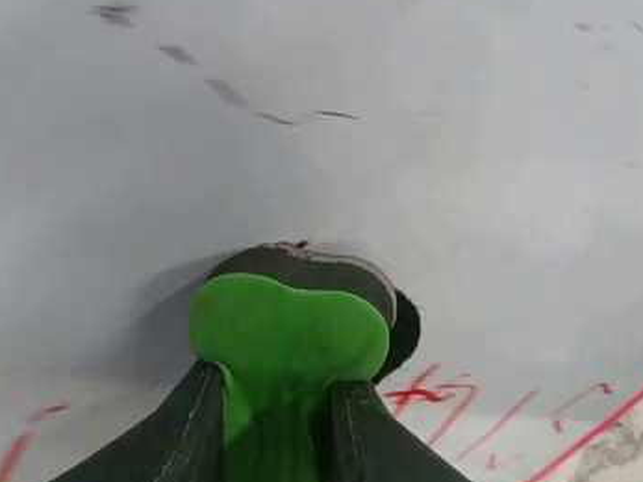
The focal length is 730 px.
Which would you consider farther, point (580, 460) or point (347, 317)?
point (580, 460)

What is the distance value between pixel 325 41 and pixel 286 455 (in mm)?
76

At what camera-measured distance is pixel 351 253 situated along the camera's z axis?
143 millimetres

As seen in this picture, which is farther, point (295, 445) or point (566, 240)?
point (566, 240)

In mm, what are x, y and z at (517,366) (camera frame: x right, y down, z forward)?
(60, 39, 222)

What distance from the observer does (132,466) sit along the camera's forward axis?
0.293 ft

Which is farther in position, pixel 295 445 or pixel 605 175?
pixel 605 175

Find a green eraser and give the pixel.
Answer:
(280, 356)

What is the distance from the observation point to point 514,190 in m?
0.151

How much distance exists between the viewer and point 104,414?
5.94 inches

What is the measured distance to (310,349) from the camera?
0.130 m

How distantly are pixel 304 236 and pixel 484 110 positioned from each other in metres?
0.039

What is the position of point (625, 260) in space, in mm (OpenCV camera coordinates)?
(82, 5, 196)

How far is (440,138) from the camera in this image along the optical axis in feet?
0.426

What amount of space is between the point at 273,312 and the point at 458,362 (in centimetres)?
9.1

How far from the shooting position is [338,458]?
4.42 inches

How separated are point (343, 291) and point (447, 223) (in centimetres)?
3.4

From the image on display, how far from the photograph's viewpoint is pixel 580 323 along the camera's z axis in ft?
0.706
